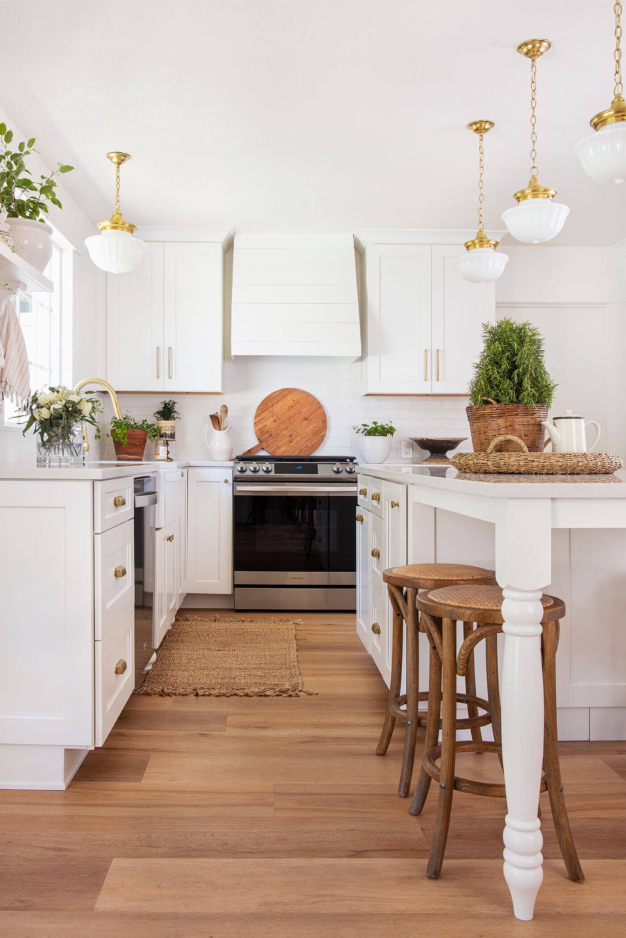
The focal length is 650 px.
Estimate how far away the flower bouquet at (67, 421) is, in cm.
219.1
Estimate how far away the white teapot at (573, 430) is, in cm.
157.6
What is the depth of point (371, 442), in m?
4.398
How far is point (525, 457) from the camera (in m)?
1.470
